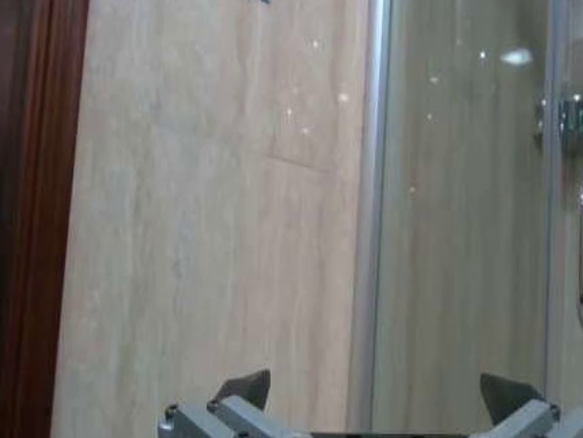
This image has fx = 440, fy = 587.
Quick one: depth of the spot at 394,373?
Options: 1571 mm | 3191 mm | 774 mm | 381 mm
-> 774 mm
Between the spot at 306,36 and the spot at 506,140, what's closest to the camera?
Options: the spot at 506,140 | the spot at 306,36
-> the spot at 506,140
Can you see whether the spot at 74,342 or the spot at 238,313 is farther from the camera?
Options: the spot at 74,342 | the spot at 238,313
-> the spot at 238,313
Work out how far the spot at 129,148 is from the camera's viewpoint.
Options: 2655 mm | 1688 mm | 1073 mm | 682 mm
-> 682 mm
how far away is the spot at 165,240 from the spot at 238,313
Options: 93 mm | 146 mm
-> 146 mm
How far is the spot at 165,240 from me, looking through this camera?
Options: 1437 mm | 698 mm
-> 698 mm
